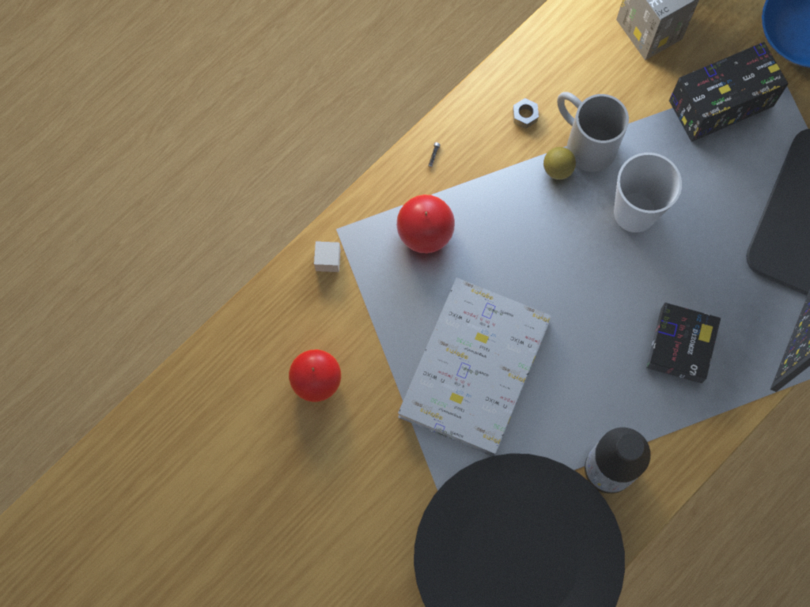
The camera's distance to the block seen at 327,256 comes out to 1.74 m.
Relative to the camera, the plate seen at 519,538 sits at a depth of 1.67 m.
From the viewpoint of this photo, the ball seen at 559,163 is 1.76 m away.
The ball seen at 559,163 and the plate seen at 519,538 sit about 0.48 m from each other.
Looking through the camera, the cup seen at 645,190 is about 1.77 m away.
